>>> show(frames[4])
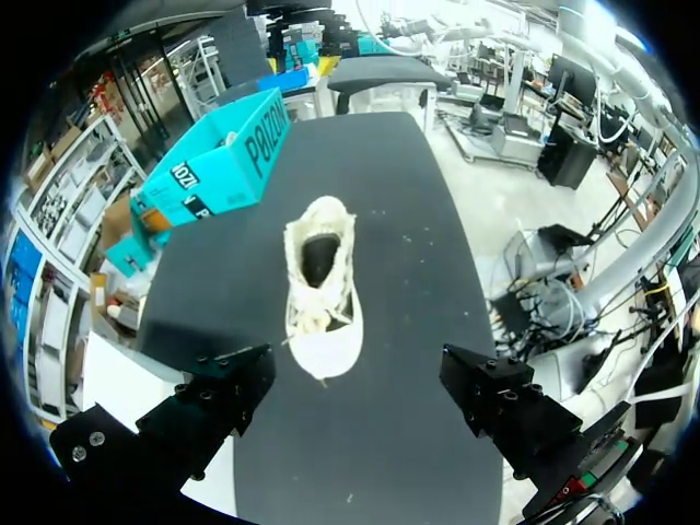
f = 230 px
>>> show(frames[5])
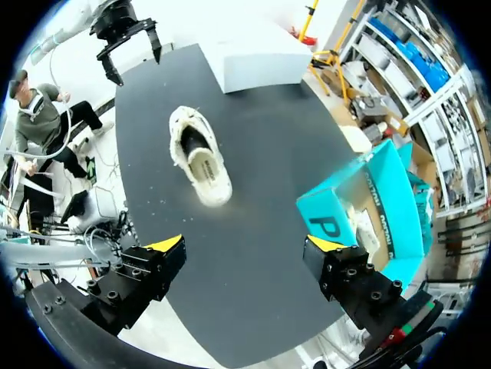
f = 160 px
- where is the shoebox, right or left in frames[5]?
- right
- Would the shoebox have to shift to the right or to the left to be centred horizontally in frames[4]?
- right
